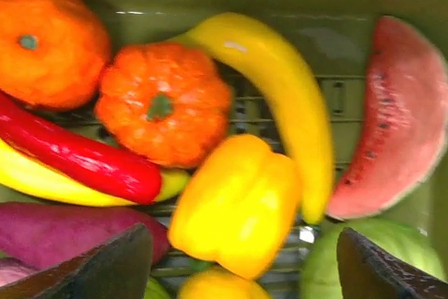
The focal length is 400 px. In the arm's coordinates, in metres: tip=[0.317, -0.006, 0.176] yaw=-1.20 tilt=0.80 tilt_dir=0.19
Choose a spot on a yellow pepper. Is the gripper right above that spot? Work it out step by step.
Yellow pepper: at (238, 205)
Spot straight below the gripper: (224, 203)
Error right in the picture ≈ 0.008 m
Error up in the picture ≈ -0.001 m
Picture right, in the arm's axes = (cos(yaw), sin(yaw)) = (cos(-1.20), sin(-1.20)) = (0.362, -0.932)
Picture up, in the arm's axes = (-sin(yaw), cos(yaw)) = (0.932, 0.362)
Move = error right × picture right + error up × picture up = 0.008 × (0.362, -0.932) + (-0.001) × (0.932, 0.362) = (0.002, -0.008) m
New position = tip + move = (0.317, -0.006) + (0.002, -0.008) = (0.319, -0.014) m
Length of the move = √(0.002² + (-0.008)²) = 0.008 m
Lined up (within 0.02 m)? 0.008 < 0.02, so yes
